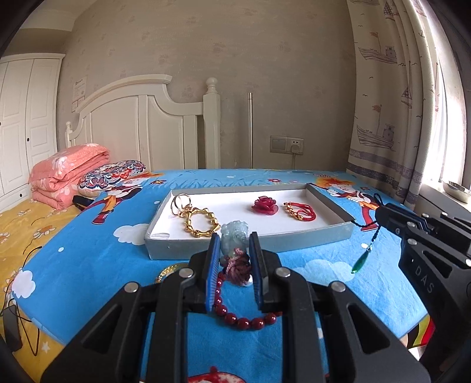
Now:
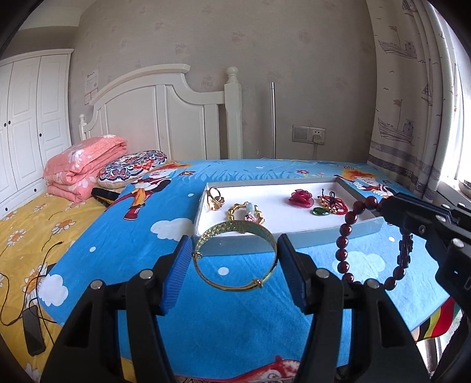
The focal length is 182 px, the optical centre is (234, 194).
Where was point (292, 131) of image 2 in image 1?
[270, 141]
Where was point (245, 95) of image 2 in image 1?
[223, 105]
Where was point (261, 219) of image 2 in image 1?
[216, 225]
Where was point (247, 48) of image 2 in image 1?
[228, 59]
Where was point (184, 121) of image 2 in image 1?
[164, 132]
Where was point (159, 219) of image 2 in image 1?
[123, 224]
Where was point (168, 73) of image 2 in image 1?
[150, 83]
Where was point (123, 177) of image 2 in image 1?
[101, 186]
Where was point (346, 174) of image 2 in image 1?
[321, 182]
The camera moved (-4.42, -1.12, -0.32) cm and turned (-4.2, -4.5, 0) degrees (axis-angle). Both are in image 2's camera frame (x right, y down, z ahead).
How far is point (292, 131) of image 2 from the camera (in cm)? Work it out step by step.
Same point in image 1: (270, 141)
Lens distortion: too large to triangulate
Depth by eye: about 87.1 cm
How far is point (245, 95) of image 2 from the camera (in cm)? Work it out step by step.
Same point in image 1: (223, 105)
Lens distortion: too large to triangulate
Depth by eye: about 85.4 cm
